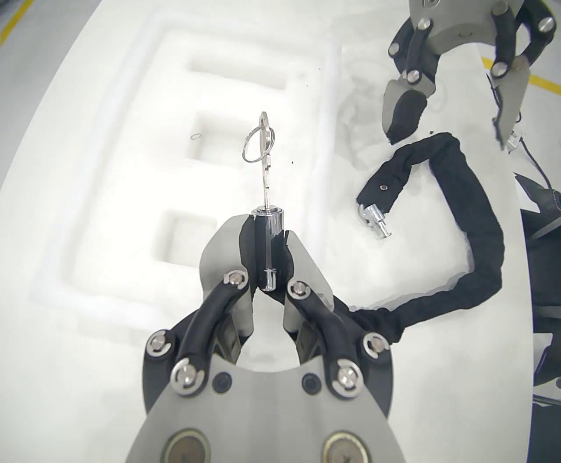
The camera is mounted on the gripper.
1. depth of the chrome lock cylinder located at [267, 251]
0.117 m
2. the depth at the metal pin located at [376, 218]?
0.202 m
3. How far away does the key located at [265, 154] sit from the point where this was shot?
0.105 m
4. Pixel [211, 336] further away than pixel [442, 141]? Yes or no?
no
